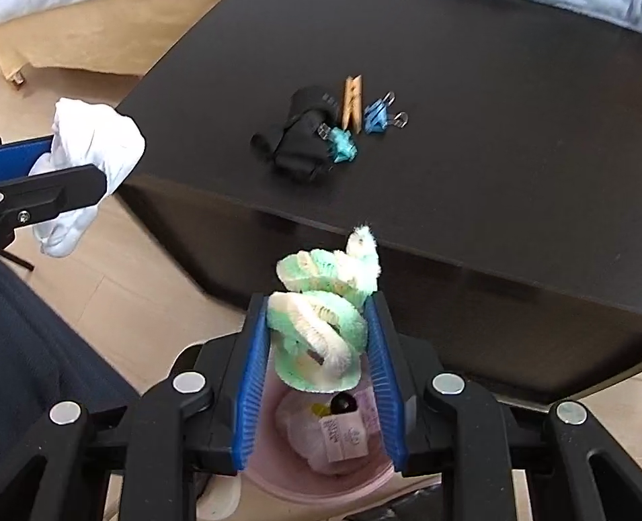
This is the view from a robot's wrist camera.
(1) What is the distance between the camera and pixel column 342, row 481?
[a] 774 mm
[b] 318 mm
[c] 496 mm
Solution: c
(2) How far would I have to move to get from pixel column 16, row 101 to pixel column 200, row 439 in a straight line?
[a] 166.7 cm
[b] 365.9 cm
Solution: a
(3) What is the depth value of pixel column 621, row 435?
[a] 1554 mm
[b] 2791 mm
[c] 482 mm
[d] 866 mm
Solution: c
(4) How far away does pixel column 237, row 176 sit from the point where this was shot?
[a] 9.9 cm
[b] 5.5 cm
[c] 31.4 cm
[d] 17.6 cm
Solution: c
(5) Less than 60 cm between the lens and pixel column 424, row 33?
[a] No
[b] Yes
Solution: b
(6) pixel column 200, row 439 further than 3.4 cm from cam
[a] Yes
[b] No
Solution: a
